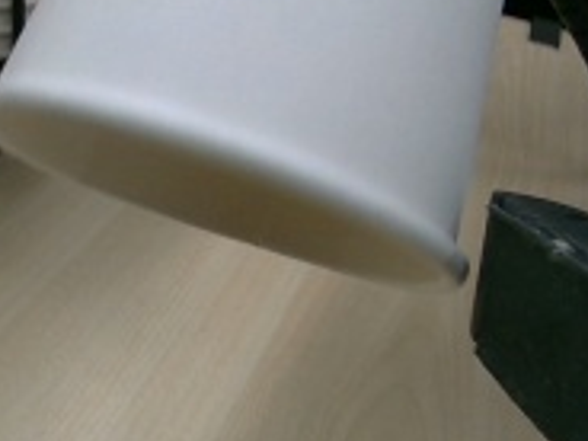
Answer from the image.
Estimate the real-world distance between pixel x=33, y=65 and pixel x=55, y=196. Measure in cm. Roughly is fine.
approximately 20 centimetres
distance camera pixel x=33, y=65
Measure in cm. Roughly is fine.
approximately 8 centimetres
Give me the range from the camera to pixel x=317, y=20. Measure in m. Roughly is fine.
approximately 0.08 metres
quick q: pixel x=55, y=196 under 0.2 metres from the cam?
nope
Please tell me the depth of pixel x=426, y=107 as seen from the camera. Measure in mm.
approximately 91 millimetres
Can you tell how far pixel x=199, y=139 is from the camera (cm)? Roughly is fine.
approximately 8 centimetres
